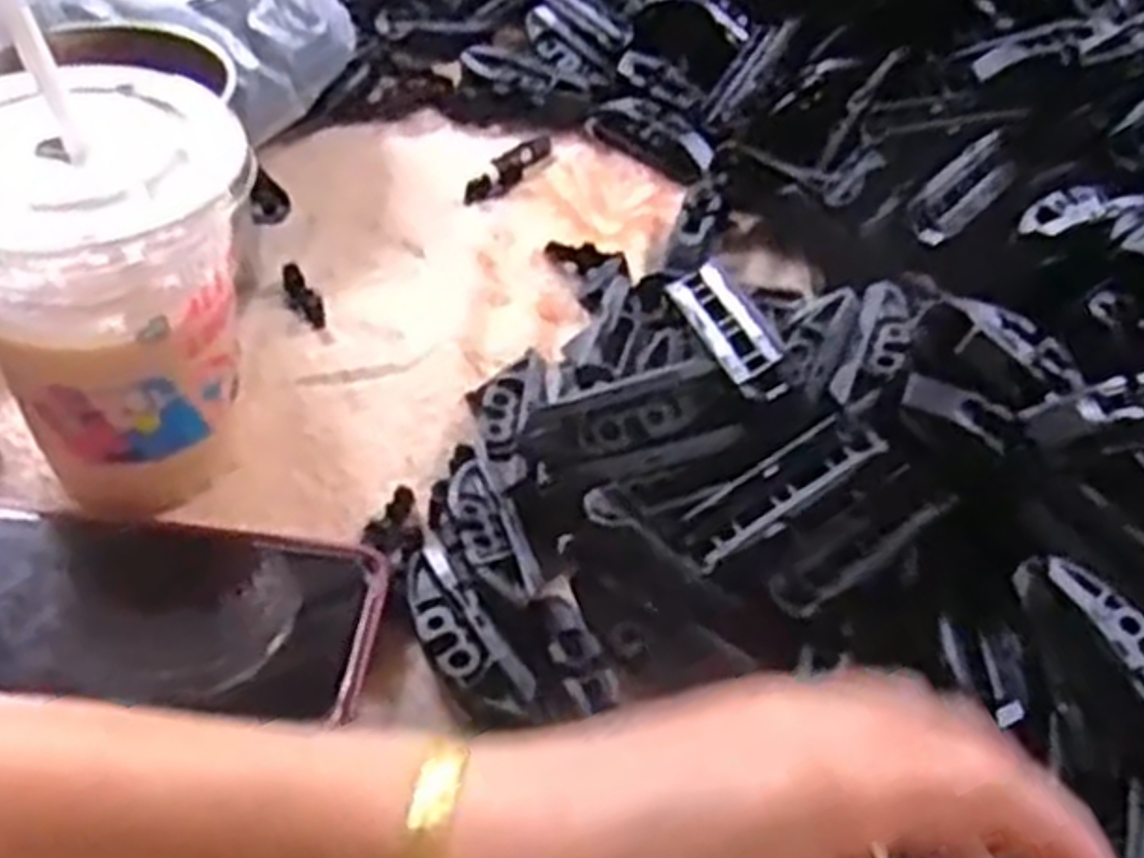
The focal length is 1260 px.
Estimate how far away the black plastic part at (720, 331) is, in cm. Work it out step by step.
Edges: (691, 272), (779, 394)
Physical size ≈ 5.1 cm
Size in the image = sqrt((779 - 691)^2 + (394 - 272)^2) = 150 px
Depth = focal length * physical size / size in the image = 1260 * 5.1 / 150 = 42.8 cm
